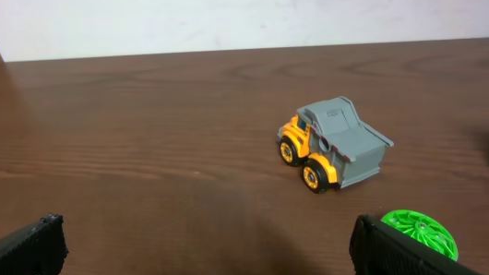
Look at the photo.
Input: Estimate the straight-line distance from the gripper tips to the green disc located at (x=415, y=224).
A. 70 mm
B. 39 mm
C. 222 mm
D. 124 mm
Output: C.
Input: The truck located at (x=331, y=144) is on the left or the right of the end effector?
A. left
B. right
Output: B.
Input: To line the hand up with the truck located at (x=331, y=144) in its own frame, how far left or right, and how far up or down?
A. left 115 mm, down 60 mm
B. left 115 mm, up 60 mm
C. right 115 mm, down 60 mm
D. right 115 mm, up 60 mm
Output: C.
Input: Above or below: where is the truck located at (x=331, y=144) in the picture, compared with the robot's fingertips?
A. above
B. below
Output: A.
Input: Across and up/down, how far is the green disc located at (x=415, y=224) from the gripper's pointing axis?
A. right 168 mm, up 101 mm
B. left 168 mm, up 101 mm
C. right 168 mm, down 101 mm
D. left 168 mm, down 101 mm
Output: C.
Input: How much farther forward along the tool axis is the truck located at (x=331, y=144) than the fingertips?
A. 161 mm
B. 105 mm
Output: A.
